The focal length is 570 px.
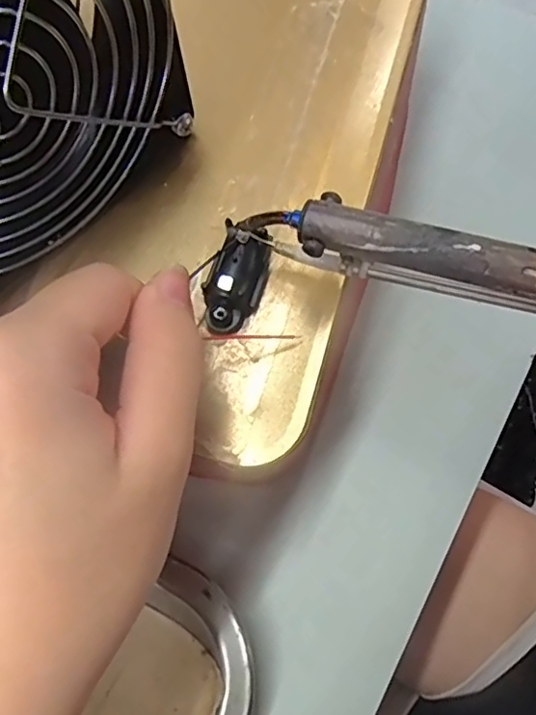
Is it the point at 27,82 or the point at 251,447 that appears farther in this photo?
the point at 251,447

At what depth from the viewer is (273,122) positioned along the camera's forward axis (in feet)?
0.70

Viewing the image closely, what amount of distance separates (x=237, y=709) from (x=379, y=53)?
244 mm

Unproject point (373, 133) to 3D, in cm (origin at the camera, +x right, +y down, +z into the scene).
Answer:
(3.8, -8.1, 20.6)

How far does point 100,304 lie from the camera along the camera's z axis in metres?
0.14

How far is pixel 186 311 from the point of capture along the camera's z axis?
156mm

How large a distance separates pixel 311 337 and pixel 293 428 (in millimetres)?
30

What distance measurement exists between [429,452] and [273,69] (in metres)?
0.17

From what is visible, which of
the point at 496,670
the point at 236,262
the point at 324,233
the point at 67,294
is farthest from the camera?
the point at 496,670

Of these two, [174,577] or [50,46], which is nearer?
[50,46]

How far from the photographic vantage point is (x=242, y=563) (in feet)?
0.73

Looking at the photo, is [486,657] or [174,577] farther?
[486,657]

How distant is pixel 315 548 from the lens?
227mm

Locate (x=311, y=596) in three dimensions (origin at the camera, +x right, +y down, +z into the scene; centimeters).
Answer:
(1.7, 9.4, 22.2)

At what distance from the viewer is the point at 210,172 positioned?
20.7cm

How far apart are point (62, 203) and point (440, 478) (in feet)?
0.58

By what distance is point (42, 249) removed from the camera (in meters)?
0.20

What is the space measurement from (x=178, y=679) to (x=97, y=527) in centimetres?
12.2

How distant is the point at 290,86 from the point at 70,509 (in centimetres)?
17.6

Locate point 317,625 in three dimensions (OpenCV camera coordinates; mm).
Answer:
(19, 104, 220)

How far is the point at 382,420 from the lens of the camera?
239 mm

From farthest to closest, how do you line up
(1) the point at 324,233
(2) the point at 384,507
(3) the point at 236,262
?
(2) the point at 384,507 → (3) the point at 236,262 → (1) the point at 324,233

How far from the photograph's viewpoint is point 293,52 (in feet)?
0.73
